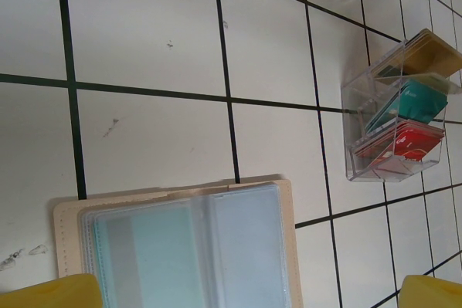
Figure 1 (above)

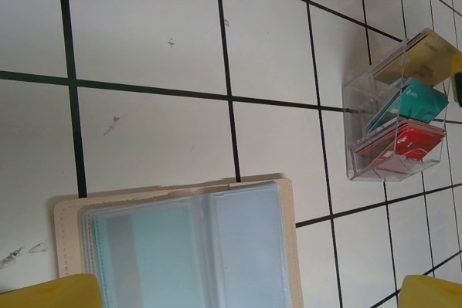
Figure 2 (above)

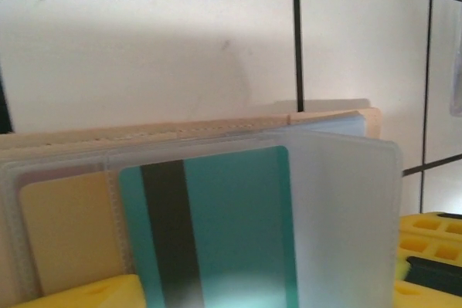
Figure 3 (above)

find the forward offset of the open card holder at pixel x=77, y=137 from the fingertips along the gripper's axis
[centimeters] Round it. 1 centimeter
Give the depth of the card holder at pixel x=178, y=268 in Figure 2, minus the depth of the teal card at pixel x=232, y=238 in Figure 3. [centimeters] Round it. 7 centimeters
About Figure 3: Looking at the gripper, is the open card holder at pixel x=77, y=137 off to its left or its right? Left
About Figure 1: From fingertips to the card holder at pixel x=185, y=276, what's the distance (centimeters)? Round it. 10 centimeters
